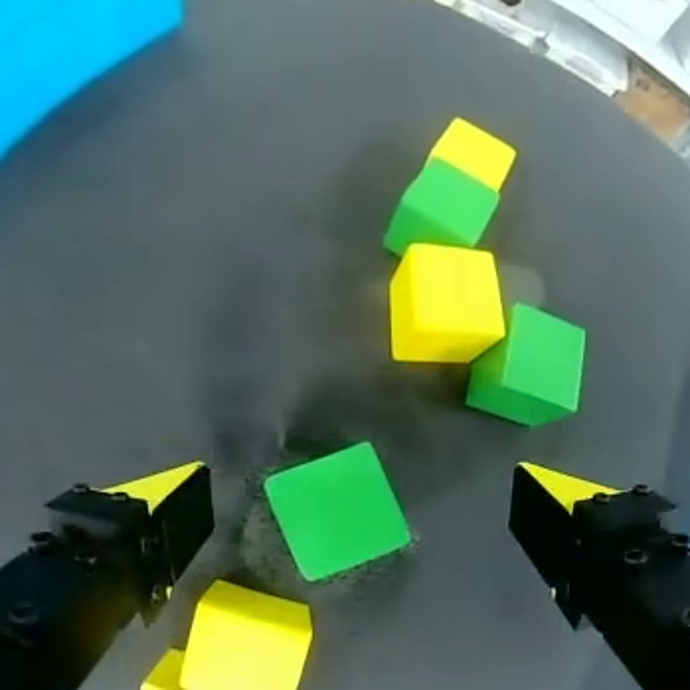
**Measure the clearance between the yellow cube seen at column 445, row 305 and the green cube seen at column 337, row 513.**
35 mm

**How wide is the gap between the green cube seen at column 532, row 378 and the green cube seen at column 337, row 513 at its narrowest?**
41 mm

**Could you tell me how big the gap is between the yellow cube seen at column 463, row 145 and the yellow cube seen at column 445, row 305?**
34 mm

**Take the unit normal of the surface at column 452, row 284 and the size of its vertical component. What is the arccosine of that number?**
3°

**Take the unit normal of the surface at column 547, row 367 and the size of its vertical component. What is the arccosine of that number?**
5°

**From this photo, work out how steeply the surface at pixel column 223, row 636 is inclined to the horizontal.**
2°

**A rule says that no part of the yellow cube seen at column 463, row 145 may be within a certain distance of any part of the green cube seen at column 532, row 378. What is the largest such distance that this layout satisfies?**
50 mm

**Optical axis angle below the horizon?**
70°

